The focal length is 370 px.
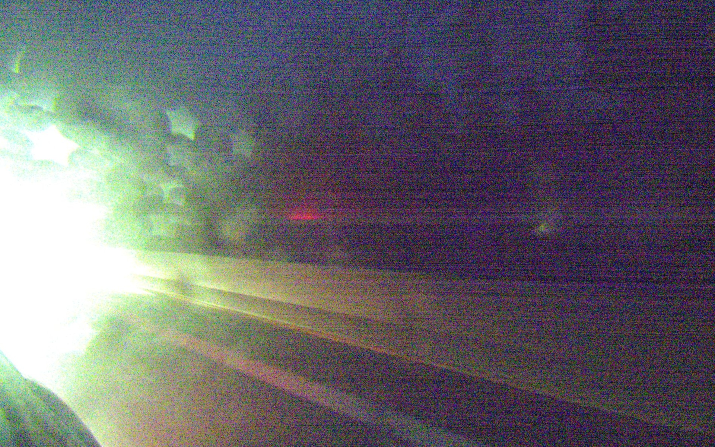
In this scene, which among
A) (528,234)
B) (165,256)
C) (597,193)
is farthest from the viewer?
(597,193)

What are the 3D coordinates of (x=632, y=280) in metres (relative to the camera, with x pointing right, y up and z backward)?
(2.50, -0.50, -3.31)

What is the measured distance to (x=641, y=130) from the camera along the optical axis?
30.2 metres

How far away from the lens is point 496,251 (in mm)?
4683

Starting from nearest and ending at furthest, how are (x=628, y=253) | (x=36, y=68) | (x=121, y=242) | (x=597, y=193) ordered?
(x=36, y=68) < (x=628, y=253) < (x=121, y=242) < (x=597, y=193)

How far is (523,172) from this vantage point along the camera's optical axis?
113ft

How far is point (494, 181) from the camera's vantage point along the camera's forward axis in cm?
3393

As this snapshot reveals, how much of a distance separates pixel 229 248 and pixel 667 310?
742cm

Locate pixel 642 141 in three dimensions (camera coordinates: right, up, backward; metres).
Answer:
(23.60, 6.35, -30.23)

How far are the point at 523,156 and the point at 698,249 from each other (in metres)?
33.6

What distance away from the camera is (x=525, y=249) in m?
4.53

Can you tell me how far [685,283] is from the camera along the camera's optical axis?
3.05 metres

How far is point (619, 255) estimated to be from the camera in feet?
12.6

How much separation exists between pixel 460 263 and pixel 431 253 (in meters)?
0.68

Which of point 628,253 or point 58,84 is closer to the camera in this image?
point 58,84

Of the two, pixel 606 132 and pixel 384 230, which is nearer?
pixel 384 230

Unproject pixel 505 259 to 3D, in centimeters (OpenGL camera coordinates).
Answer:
(182, -43, -441)

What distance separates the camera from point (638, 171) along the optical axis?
30.5 meters

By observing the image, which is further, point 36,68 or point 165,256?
point 165,256

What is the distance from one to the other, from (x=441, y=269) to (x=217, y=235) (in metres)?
6.84

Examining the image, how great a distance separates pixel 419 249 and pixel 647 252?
2.60m

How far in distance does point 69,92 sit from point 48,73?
0.11m

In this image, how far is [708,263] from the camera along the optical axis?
3363 millimetres
